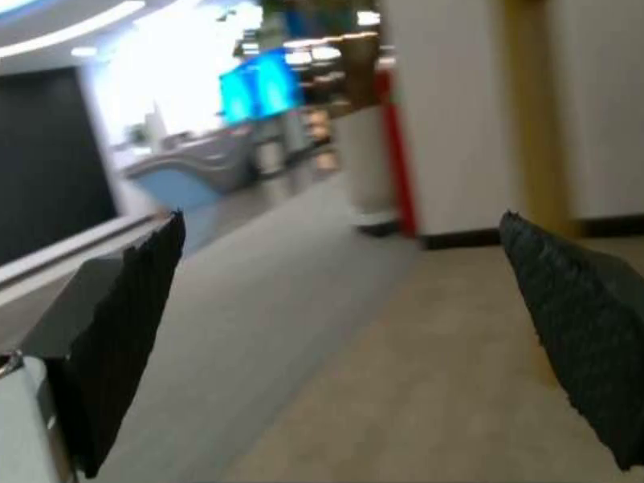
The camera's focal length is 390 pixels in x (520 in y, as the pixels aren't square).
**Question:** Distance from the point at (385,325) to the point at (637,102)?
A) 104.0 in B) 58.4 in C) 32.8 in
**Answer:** C

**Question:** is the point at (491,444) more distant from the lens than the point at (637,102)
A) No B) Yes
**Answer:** A

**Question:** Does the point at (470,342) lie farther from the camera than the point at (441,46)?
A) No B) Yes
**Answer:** A

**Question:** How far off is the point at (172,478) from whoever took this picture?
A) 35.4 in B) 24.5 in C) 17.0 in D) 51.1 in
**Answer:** A

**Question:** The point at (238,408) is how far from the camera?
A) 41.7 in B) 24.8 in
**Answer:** A

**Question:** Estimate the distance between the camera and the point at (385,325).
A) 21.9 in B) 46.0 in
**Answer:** B

